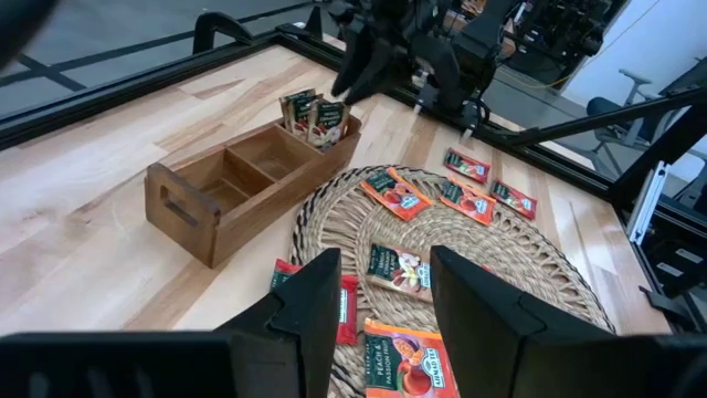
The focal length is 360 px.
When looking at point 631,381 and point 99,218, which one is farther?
point 99,218

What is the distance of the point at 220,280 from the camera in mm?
290

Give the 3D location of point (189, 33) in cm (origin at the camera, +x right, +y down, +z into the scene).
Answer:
(-116.7, -117.8, 249.2)

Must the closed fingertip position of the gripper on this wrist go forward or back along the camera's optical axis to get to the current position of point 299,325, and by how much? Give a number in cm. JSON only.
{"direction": "back", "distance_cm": 4.8}

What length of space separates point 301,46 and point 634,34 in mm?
4162

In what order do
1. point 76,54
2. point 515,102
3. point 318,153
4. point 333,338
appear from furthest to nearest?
point 515,102
point 76,54
point 318,153
point 333,338

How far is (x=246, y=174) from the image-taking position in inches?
13.25

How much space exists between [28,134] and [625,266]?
75.3 centimetres

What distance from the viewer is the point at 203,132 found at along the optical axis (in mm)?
428

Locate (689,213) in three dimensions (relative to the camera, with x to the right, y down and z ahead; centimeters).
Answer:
(67.8, 2.5, 71.9)

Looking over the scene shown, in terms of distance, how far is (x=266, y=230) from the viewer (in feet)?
1.133

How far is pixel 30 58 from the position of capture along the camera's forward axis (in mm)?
1701

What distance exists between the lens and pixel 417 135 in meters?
0.616

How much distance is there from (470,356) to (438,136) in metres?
0.594

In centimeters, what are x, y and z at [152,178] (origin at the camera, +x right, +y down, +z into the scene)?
(-15.5, -1.8, 27.2)

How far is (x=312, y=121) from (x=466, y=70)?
35.8 centimetres

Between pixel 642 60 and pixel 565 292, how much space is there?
4.296 meters

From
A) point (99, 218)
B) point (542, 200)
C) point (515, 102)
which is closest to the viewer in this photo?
point (99, 218)

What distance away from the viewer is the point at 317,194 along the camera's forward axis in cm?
40.2

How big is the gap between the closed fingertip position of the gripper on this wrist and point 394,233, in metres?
0.291

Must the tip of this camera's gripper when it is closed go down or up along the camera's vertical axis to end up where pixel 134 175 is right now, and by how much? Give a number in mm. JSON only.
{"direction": "up", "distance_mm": 44}

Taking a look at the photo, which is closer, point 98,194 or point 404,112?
point 98,194

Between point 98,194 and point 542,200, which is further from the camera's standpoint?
point 542,200

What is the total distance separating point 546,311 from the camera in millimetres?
66

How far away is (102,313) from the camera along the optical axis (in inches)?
9.51

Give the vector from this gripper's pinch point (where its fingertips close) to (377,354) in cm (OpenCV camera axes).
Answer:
(0.7, 9.9, 16.7)

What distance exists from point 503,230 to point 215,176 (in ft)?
1.184
